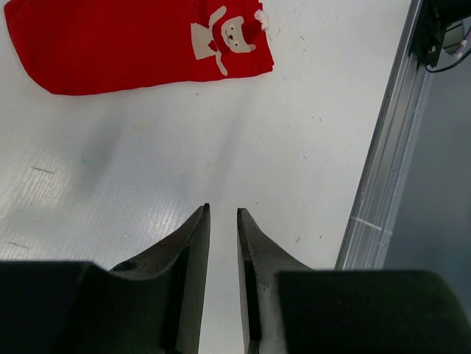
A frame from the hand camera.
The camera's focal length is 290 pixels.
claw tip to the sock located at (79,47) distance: 203 mm
